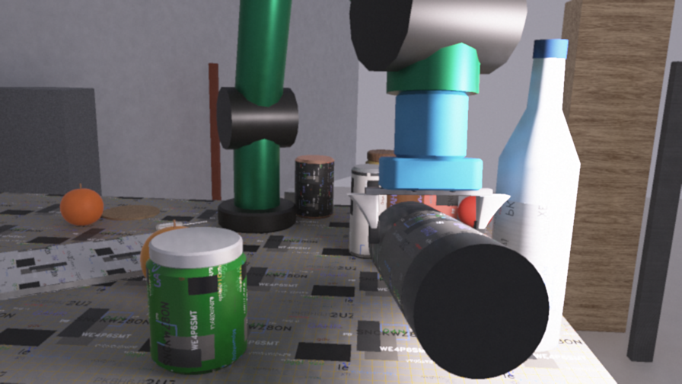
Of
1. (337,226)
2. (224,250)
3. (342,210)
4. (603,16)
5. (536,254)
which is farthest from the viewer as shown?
(603,16)

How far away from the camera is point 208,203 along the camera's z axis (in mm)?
1105

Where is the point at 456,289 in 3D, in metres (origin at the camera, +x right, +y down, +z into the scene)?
(0.072, 0.061, 0.339)

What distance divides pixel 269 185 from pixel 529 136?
51.1cm

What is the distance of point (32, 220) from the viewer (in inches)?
37.31

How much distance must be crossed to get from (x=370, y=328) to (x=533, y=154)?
24.6 centimetres

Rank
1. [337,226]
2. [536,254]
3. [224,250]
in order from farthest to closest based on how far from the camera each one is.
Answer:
[337,226], [536,254], [224,250]

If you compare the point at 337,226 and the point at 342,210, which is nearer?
the point at 337,226

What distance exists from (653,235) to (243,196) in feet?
5.839

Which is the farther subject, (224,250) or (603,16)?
(603,16)

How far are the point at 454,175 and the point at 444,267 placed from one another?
0.146 metres

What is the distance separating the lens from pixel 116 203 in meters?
1.079

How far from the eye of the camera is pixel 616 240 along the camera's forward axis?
2.333m

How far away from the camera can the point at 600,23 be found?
84.65 inches

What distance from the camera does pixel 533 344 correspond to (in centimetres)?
34.6

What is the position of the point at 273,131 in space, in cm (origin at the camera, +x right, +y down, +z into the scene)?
(-11.1, -10.0, 89.6)

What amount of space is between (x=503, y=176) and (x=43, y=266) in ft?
1.928

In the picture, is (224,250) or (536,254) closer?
(224,250)

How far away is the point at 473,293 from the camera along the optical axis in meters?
0.340

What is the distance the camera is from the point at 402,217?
49.2 cm

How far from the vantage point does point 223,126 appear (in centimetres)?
91.0

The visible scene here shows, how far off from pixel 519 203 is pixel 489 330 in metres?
0.203

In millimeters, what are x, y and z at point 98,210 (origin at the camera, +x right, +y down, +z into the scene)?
(-411, 32, 917)
